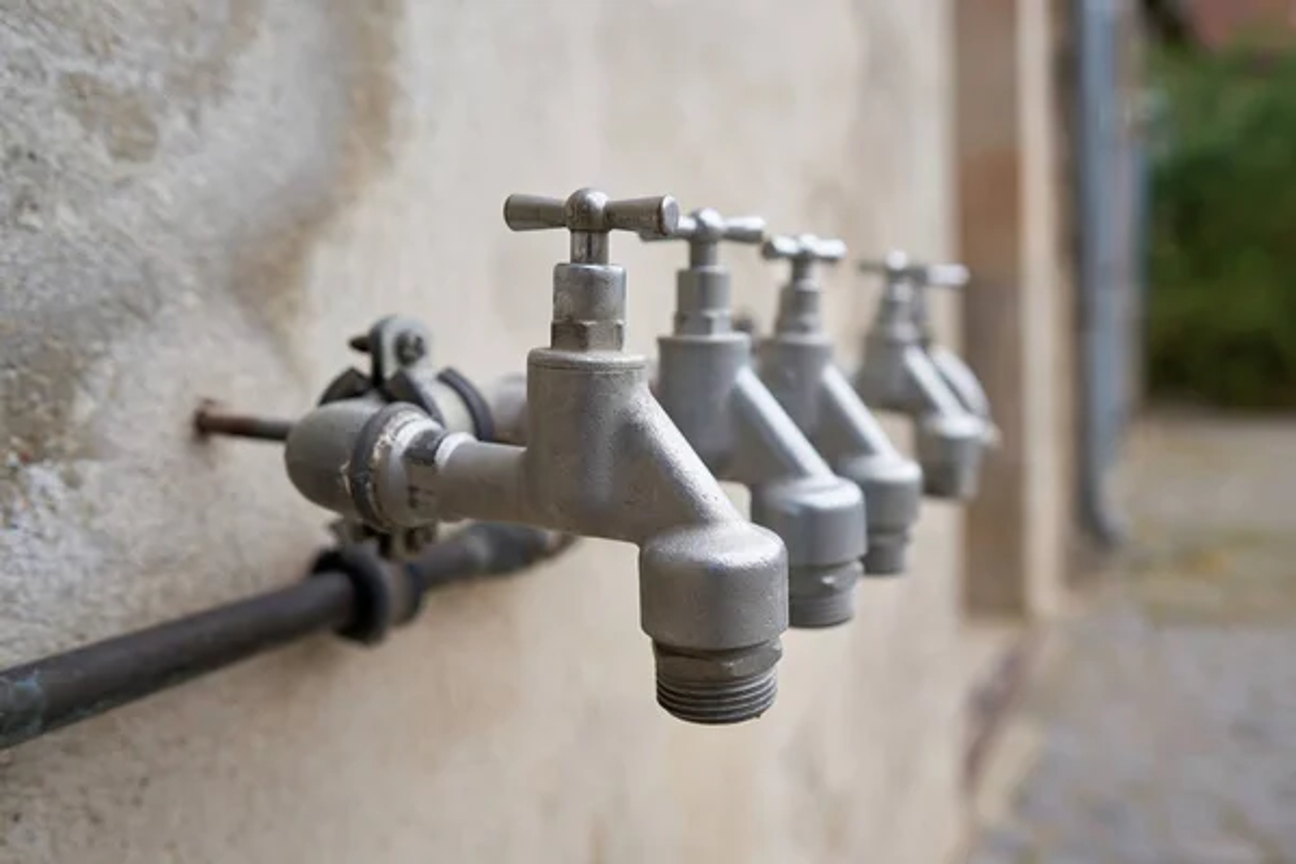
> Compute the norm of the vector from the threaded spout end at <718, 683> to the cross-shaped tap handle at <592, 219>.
11.5 centimeters
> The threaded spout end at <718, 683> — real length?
2.9 centimeters
